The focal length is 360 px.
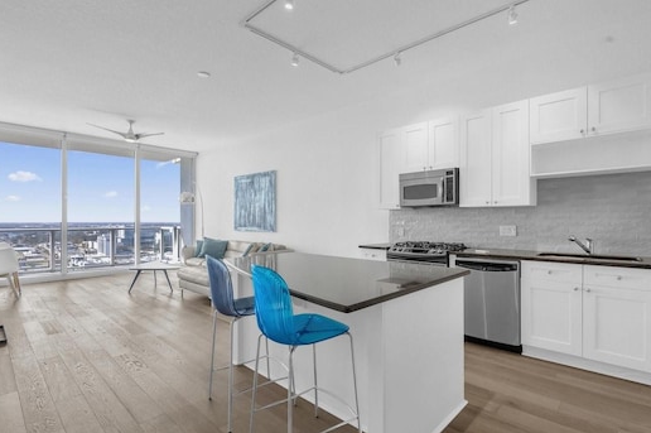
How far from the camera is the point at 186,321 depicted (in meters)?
4.36

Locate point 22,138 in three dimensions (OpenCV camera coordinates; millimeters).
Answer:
(-5493, -1421, 6897)

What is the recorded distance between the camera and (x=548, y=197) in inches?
133

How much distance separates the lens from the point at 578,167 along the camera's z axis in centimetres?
313

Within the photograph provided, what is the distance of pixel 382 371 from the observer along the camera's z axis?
164cm

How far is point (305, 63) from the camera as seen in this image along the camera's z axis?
385 cm

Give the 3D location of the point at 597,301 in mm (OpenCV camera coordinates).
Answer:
(2123, 659, 2646)

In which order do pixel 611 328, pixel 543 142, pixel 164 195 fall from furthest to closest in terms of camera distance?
pixel 164 195 → pixel 543 142 → pixel 611 328

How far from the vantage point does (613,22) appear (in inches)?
114

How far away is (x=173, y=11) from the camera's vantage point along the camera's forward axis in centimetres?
292

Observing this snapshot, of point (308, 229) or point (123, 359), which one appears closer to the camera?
point (123, 359)

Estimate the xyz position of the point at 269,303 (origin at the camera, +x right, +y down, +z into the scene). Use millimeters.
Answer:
(-257, 409, 1694)

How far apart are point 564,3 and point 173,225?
27.1 feet

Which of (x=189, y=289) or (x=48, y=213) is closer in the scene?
(x=189, y=289)

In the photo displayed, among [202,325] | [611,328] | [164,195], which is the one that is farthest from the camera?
[164,195]

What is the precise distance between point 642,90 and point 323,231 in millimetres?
4095

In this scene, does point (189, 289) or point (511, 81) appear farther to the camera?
point (189, 289)

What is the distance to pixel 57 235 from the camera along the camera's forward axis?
23.5 feet

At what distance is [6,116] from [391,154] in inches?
245

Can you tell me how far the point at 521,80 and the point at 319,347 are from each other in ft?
10.7

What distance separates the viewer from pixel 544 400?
7.63 feet

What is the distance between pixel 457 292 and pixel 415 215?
2.30 meters

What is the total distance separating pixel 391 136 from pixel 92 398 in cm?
377
